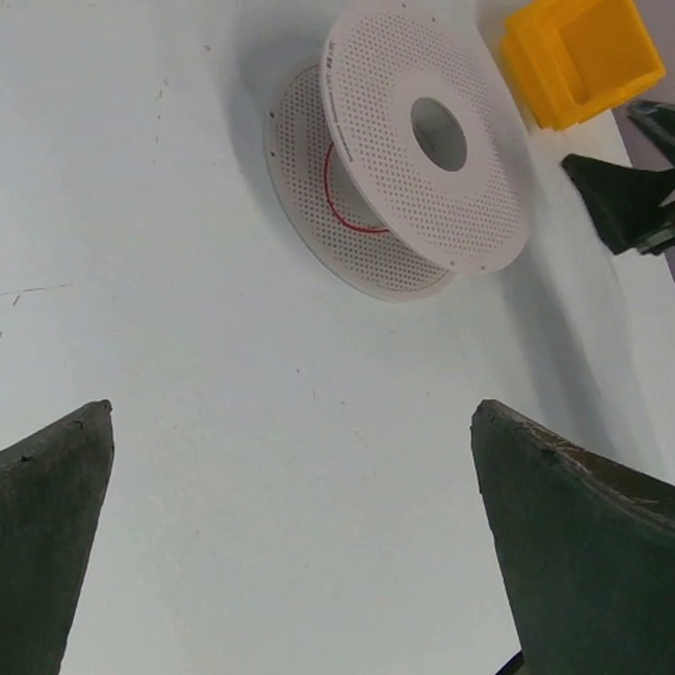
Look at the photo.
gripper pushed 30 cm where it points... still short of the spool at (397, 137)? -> No.
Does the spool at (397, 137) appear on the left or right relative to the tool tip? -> right
